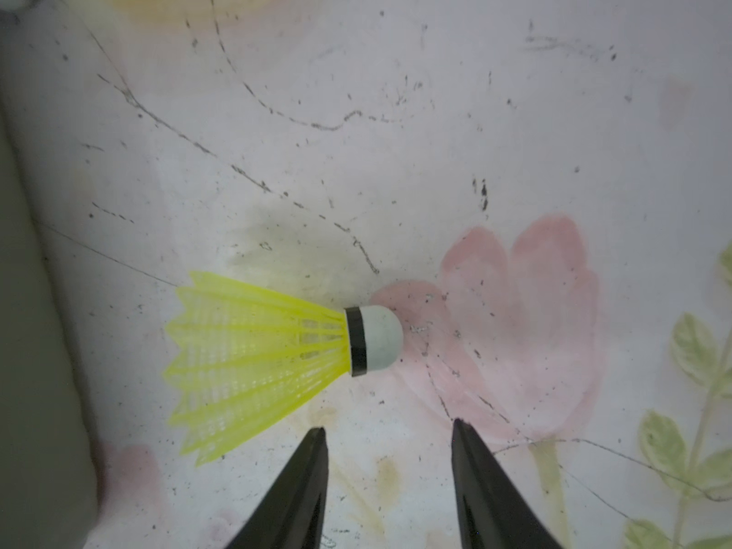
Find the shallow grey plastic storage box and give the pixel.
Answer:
(0, 285)

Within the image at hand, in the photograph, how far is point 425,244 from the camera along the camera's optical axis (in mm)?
138

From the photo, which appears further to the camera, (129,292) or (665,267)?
(129,292)

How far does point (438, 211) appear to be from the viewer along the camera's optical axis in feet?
0.446

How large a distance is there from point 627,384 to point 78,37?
11.33 inches

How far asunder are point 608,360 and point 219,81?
212 mm

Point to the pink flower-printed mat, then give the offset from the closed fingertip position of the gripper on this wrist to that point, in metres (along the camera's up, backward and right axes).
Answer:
(546, 134), offset (0.106, -0.031, 0.071)

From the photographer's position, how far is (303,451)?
0.273 ft

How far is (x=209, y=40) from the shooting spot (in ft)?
0.457

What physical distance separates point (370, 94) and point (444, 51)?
36mm

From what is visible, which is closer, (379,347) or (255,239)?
(379,347)

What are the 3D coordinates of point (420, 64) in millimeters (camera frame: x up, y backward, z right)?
(85, -130, 24)

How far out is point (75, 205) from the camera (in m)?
0.151

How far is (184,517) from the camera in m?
0.163

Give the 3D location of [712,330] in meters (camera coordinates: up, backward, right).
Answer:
(-0.023, -0.127, 0.155)

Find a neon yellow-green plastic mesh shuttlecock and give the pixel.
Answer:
[284,352]

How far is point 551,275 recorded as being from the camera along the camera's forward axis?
0.436 ft

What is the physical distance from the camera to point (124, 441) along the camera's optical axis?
0.161 m

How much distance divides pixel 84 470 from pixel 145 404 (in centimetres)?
3.4
